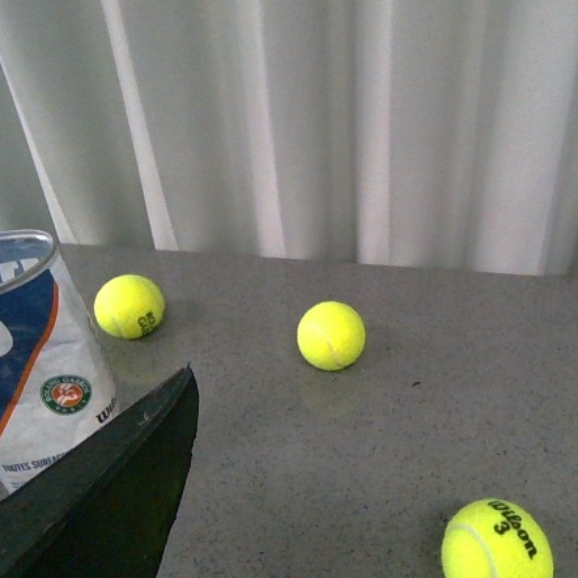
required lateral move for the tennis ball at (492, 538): Right.
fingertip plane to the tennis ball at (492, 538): 10.9 cm.
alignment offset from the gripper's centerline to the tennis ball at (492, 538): Right: 6.7 cm and down: 21.9 cm.
